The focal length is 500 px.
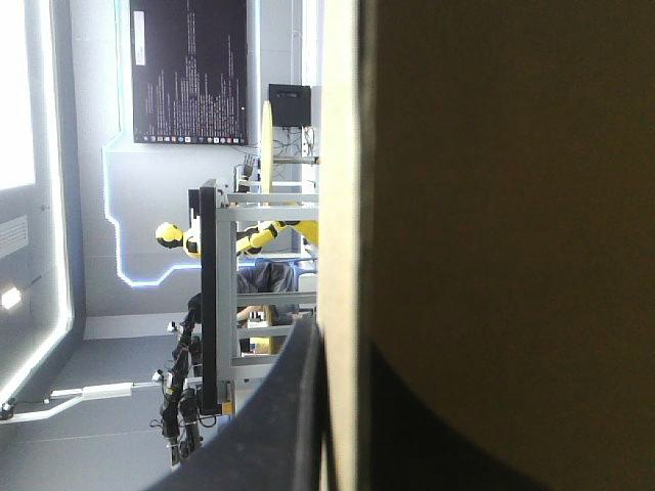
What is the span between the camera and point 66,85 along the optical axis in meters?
4.123

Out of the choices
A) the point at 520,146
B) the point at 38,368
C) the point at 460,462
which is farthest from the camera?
the point at 38,368

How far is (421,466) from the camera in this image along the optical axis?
0.203ft

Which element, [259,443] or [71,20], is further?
[71,20]

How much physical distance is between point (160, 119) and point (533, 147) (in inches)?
177.61

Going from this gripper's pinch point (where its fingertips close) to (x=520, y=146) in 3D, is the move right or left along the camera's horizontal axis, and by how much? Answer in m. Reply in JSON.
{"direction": "right", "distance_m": 0.032}

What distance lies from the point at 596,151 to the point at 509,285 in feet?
0.091

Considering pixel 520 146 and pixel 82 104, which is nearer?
pixel 520 146

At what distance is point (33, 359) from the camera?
395.1 cm

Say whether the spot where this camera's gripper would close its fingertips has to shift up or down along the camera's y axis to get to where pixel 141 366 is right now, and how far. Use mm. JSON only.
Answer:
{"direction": "down", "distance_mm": 1150}

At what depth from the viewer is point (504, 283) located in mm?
91

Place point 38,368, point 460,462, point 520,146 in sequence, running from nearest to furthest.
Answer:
1. point 460,462
2. point 520,146
3. point 38,368

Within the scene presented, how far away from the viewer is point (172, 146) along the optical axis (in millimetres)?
4371

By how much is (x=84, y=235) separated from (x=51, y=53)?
147.3 centimetres

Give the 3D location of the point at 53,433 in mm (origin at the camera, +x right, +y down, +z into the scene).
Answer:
(-1769, 1400, 3355)

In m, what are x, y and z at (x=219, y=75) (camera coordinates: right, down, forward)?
(-0.887, -1.242, 4.336)

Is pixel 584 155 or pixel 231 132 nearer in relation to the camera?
pixel 584 155

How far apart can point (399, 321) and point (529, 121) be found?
0.136 ft

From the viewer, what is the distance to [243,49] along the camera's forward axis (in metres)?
4.351

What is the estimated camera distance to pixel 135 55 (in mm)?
4194

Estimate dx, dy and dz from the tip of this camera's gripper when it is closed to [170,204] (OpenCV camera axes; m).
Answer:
(-1.336, -0.174, 4.305)

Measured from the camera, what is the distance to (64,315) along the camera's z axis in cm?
427.5

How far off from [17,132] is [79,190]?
652 mm

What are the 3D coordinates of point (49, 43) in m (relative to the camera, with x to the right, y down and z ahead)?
(-2.100, -1.360, 3.925)

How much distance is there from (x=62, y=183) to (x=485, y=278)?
4604 mm

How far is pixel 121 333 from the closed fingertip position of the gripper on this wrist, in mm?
4822

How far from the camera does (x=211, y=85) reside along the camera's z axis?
433.2 cm
